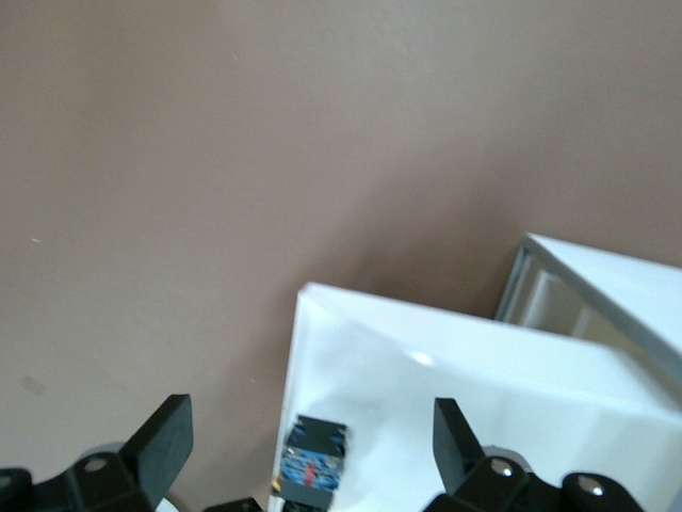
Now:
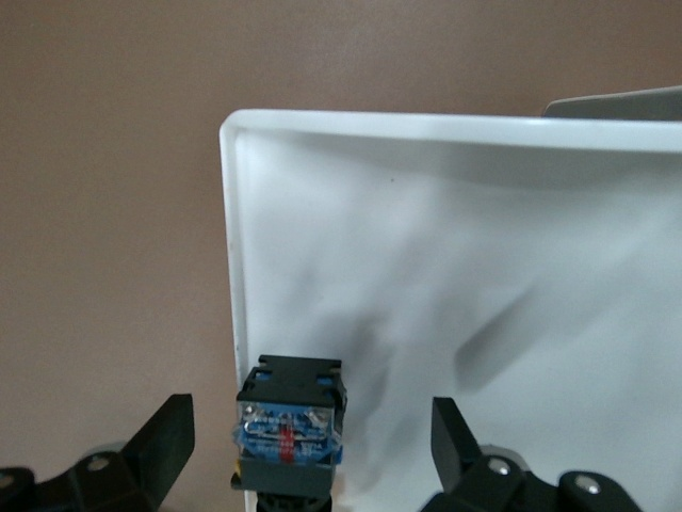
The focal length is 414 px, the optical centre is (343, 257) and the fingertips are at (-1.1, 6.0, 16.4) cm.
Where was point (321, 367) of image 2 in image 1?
[334, 429]
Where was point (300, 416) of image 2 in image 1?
[319, 459]
